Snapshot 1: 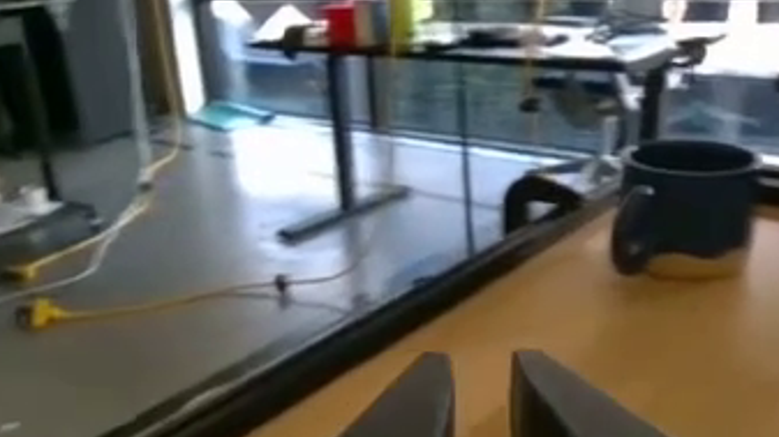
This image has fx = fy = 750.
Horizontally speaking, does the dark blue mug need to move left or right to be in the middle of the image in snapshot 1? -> left
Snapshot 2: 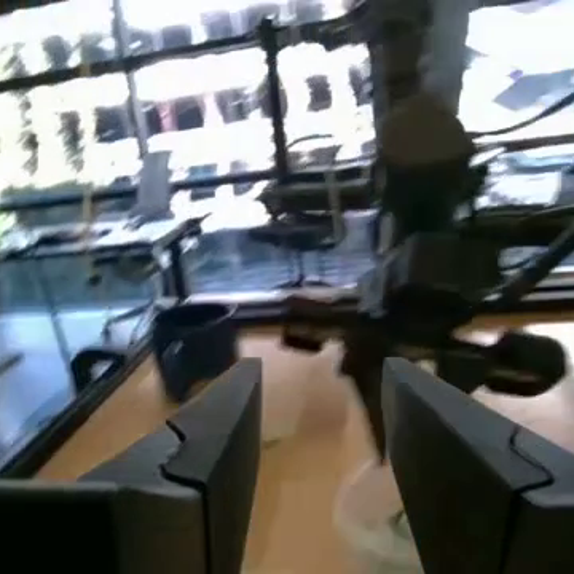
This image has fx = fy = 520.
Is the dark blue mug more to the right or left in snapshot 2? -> left
